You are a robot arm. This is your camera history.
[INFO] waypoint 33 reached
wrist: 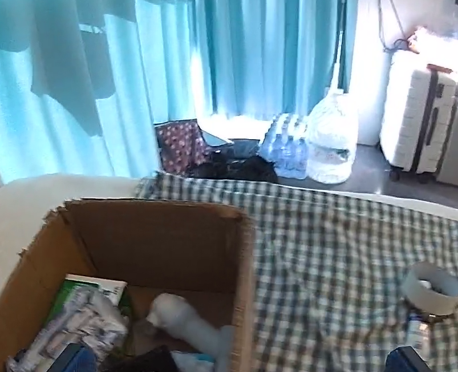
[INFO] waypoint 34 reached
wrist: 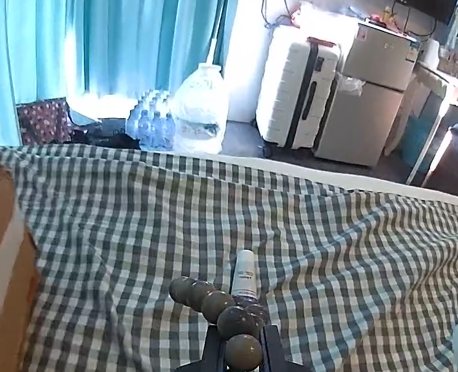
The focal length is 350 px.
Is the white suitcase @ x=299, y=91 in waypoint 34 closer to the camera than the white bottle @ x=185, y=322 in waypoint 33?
No
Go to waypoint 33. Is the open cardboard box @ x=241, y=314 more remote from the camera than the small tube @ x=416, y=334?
No
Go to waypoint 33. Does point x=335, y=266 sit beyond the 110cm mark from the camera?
No
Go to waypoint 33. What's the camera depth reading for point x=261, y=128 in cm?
219.7
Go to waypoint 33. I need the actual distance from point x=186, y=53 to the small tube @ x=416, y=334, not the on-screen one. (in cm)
191.3
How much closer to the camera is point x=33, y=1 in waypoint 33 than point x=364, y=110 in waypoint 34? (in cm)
100.5
